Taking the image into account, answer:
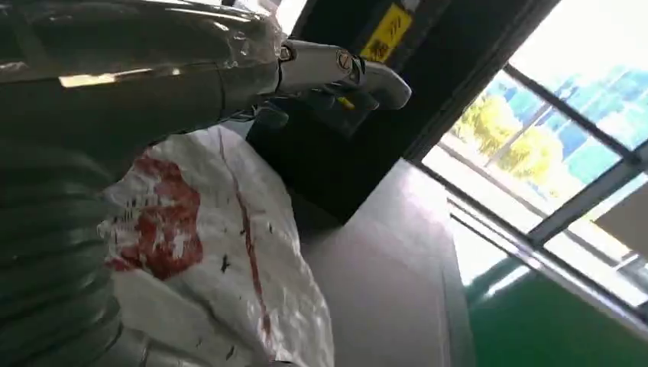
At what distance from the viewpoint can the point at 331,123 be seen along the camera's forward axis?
28.7cm

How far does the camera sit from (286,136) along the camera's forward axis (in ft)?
0.993

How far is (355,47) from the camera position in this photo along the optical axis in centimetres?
25.5

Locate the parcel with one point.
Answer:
(221, 252)
